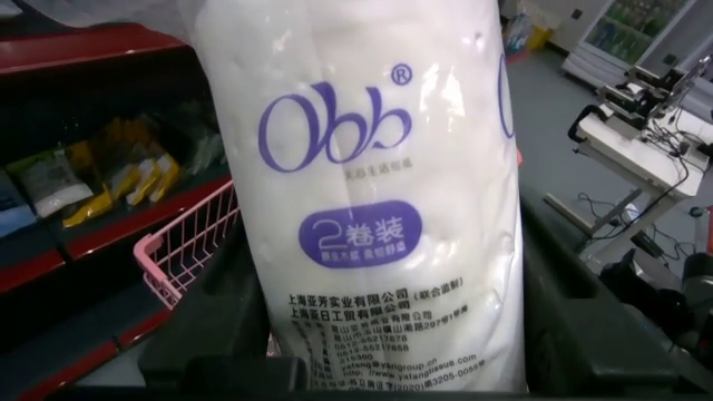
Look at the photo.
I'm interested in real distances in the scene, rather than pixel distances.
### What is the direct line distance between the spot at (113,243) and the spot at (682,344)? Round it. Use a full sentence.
The distance separating the spot at (113,243) and the spot at (682,344) is roughly 1.83m.

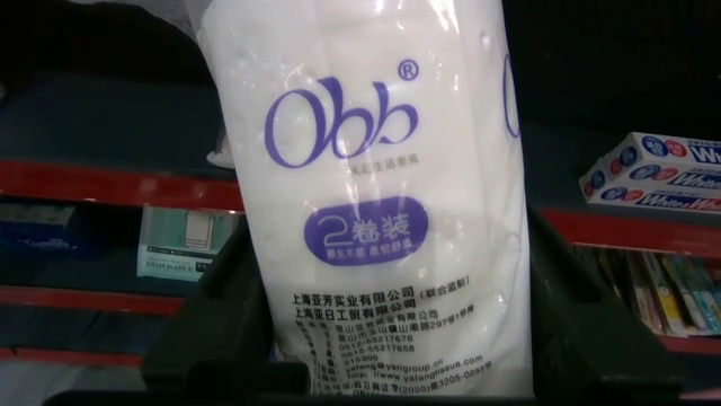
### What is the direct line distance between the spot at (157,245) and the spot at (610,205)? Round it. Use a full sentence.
The distance separating the spot at (157,245) and the spot at (610,205) is roughly 0.75m.

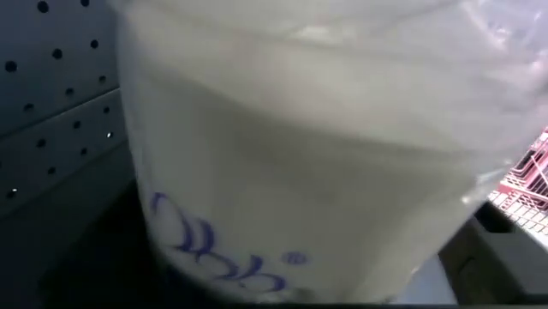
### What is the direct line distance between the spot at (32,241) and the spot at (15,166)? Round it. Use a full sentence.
The distance separating the spot at (32,241) and the spot at (15,166) is roughly 0.04m.

